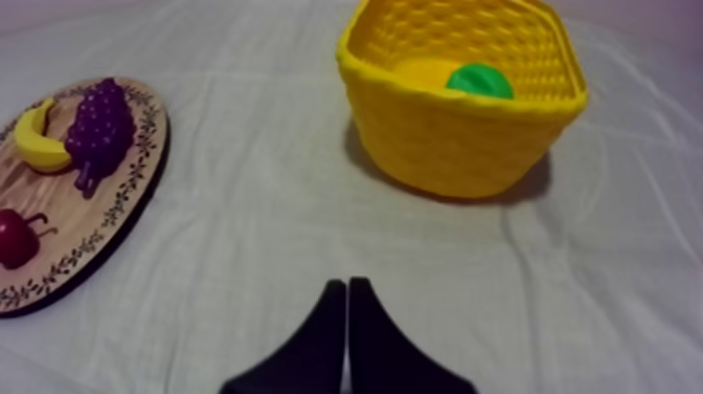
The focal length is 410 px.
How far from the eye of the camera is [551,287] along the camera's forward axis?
27.0 cm

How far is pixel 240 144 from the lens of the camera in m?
0.354

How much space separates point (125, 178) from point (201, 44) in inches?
9.33

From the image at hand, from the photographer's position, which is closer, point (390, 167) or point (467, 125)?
point (467, 125)

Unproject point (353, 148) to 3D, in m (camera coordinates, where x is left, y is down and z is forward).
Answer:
(0.009, -0.044, 0.352)

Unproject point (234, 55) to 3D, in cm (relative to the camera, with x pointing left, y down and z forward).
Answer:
(15.4, -17.2, 44.9)

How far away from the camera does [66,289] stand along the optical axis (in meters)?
0.254

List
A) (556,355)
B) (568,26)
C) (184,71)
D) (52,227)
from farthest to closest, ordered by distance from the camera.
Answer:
1. (568,26)
2. (184,71)
3. (52,227)
4. (556,355)

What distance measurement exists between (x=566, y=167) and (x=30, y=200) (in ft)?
1.718

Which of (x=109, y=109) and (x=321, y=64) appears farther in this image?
(x=321, y=64)

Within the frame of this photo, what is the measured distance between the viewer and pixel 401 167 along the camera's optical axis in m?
0.298

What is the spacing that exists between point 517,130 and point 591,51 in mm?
370

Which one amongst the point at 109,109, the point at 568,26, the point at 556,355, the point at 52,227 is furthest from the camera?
the point at 568,26

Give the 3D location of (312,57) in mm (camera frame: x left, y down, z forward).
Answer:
(58, -161, 441)

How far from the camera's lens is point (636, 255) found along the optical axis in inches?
11.23

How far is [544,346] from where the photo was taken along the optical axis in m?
0.242

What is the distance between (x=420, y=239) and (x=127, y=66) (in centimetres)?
42.8

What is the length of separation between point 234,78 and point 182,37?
0.150m

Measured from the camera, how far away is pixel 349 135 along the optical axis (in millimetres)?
361

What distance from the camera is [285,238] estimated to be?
0.294m

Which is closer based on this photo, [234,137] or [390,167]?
[390,167]

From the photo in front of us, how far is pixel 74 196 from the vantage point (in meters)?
0.310

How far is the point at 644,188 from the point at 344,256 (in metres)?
0.298
